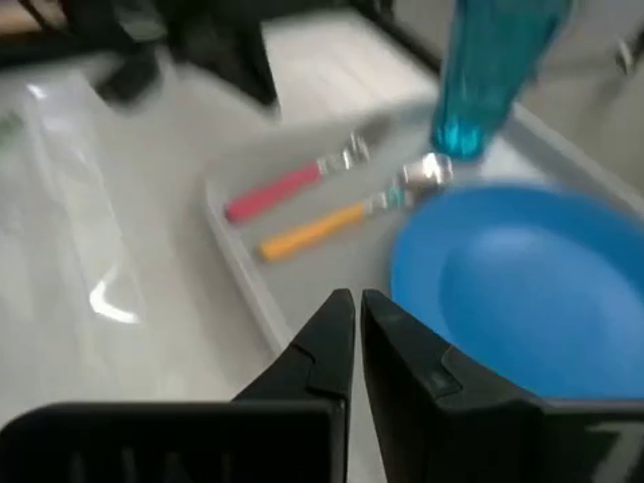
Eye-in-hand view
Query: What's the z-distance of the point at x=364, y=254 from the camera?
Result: 35.3 centimeters
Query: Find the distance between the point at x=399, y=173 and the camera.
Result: 41.4 centimeters
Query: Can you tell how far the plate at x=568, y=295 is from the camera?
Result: 33.7 centimeters
